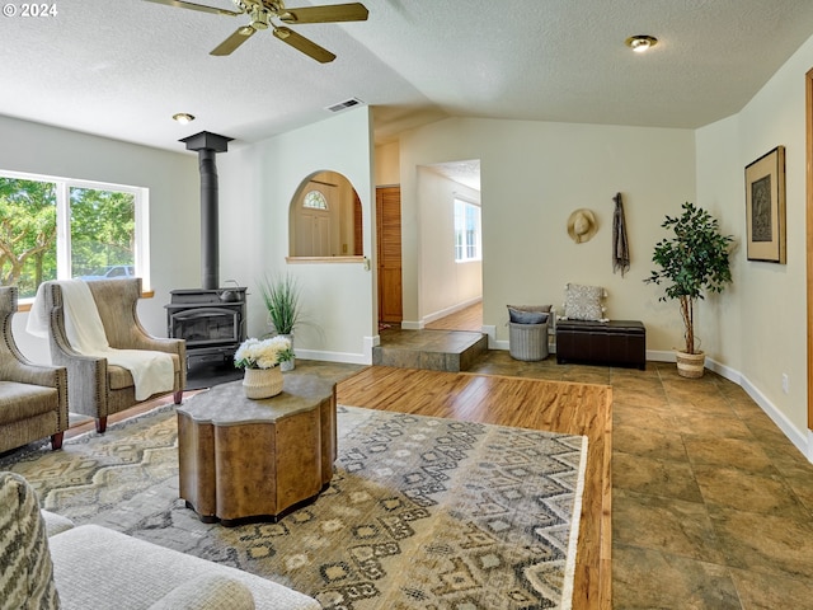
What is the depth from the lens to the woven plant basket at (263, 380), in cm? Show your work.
Opposite edges: (242, 382), (283, 382)
Physical size across the line of sight ~ 20.8 cm
Size in the image = 283 - 242 = 41 px
Focal length ~ 480 px
Distance = focal length * physical size / size in the image = 480 * 20.8 / 41 = 243.5 cm
